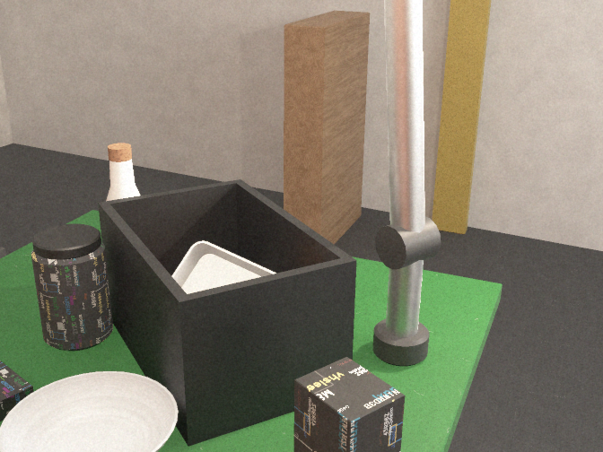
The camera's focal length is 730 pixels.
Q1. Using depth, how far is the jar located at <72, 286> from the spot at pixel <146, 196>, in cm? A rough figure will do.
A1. roughly 15 cm

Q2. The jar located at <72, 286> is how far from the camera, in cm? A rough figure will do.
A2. roughly 88 cm

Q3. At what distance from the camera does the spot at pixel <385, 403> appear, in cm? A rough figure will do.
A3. roughly 63 cm

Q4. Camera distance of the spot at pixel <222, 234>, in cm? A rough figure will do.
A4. roughly 103 cm

